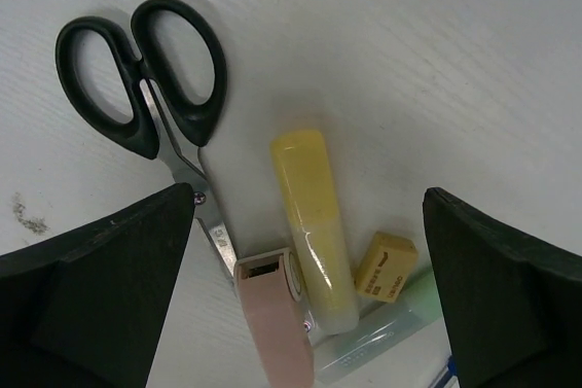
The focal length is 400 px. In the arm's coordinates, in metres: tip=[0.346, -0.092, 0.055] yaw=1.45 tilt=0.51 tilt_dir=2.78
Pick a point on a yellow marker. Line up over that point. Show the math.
Yellow marker: pixel (298, 151)
Where the gripper would land: (301, 167)
Error right in the image ≈ -0.001 m
Error up in the image ≈ 0.007 m
Image right, in the arm's axes = (cos(yaw), sin(yaw)) = (cos(1.45), sin(1.45)) = (0.121, 0.993)
Image up, in the arm's axes = (-sin(yaw), cos(yaw)) = (-0.993, 0.121)
Move = error right · image right + error up · image up = -0.001 · (0.121, 0.993) + 0.007 · (-0.993, 0.121) = (-0.007, 0.000) m
Target = tip + move = (0.346, -0.092) + (-0.007, 0.000) = (0.339, -0.092) m
Distance to move = √((-0.007)² + 0.000²) = 0.007 m
Lined up to begin with (within 0.02 m)? 0.007 < 0.02, so yes
